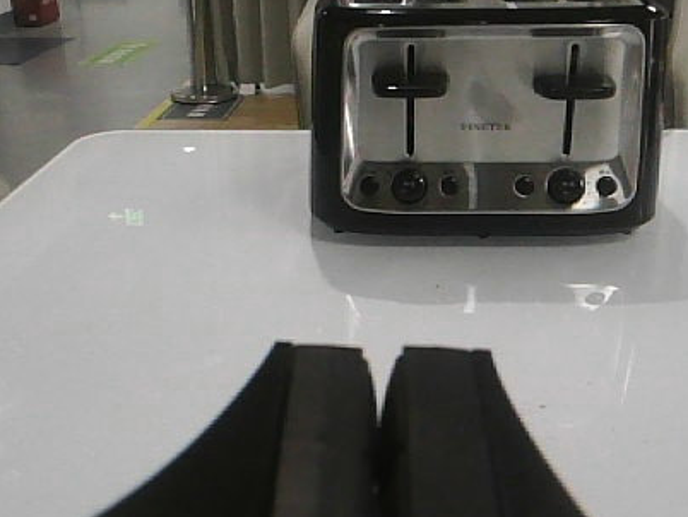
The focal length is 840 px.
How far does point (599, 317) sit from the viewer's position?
0.53 metres

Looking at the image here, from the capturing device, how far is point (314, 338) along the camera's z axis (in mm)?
516

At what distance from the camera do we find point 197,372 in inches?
19.09

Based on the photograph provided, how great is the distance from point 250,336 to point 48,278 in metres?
0.17

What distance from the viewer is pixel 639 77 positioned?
1.892 feet

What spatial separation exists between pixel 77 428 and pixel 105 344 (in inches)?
3.28

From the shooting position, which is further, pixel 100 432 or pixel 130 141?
pixel 130 141

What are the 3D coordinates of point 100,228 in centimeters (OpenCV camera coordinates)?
(-19.5, -2.4, 68.3)

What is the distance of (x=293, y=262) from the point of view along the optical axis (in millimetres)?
614

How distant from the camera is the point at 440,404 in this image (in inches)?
4.00

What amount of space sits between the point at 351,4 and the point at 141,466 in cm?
35.8

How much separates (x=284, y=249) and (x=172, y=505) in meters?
0.56

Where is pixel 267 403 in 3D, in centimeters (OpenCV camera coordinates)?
(-0.9, 1.7, 10.2)

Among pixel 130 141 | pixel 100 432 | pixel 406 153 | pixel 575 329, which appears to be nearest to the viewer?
pixel 100 432

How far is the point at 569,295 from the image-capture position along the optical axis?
556 millimetres

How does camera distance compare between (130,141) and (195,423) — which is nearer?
(195,423)

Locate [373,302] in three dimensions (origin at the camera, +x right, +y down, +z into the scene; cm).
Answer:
(2.0, 2.9, 55.6)

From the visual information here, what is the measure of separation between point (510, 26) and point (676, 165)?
31.2cm

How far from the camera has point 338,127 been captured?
0.60 m

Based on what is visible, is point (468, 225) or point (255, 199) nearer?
point (468, 225)

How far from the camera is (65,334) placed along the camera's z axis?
1.731 ft

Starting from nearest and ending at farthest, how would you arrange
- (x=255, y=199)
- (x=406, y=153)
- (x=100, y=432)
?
1. (x=100, y=432)
2. (x=406, y=153)
3. (x=255, y=199)

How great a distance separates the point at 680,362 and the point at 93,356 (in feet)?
1.11
